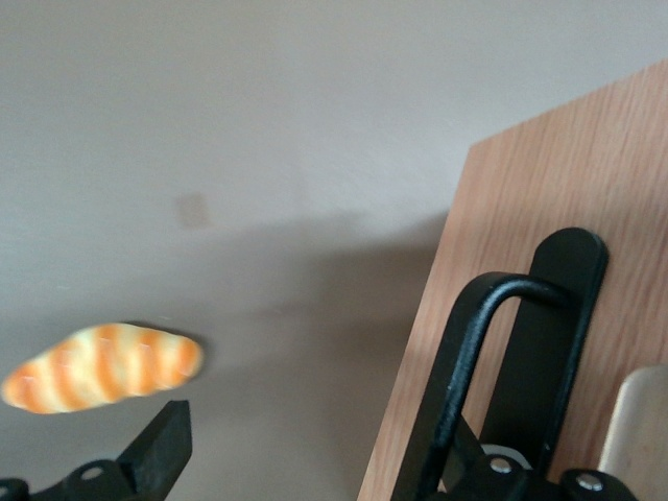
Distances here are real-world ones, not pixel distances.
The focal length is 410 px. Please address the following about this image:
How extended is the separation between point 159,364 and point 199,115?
0.207m

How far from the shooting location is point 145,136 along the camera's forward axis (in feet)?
1.089

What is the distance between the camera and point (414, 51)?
0.387m

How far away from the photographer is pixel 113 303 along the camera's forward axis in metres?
0.330

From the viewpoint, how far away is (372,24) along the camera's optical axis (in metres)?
0.376

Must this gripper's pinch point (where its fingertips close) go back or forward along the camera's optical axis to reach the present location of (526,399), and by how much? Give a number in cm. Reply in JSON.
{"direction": "back", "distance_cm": 1.8}

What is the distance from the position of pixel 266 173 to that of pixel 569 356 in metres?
0.282

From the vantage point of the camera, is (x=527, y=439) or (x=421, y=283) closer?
(x=527, y=439)

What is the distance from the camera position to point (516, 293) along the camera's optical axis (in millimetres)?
132

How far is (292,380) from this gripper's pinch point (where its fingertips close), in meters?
0.217

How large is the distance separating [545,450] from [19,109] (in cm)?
40.1

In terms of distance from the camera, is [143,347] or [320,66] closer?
[143,347]

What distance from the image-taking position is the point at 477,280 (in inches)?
5.23

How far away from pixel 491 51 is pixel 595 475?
41.5cm

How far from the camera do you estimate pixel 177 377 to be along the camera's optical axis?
322mm

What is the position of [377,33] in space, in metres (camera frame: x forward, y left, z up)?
(0.377, -0.038, 0.209)

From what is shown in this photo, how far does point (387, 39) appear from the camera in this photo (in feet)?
1.246

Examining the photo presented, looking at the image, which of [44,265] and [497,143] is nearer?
[497,143]

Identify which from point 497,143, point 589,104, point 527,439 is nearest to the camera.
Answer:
point 527,439

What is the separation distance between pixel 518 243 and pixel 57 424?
0.365 m

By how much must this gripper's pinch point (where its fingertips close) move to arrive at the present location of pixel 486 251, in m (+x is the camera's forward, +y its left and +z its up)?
(0.041, -0.088, 0.055)

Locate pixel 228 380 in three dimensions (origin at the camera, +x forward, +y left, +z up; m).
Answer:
(0.355, 0.096, -0.109)

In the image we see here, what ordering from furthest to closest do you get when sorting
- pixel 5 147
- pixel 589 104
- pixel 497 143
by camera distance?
pixel 5 147
pixel 497 143
pixel 589 104

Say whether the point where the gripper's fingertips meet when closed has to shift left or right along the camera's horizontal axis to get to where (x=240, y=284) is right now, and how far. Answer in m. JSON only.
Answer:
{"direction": "left", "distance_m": 0.073}

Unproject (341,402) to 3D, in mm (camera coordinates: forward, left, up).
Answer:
(381, -4, -138)

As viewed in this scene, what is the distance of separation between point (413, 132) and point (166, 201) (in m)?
0.235

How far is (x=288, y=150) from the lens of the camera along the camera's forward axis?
36.1 cm
